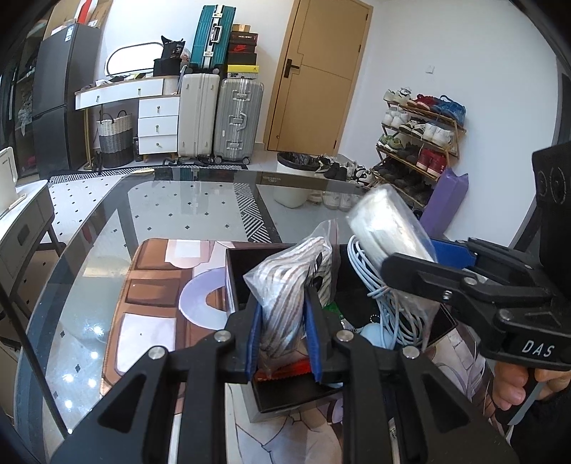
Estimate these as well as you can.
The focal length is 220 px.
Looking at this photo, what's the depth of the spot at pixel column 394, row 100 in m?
1.3 m.
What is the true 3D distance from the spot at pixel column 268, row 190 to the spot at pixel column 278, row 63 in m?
2.0 m.
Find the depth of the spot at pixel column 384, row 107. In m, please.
1.7 m.
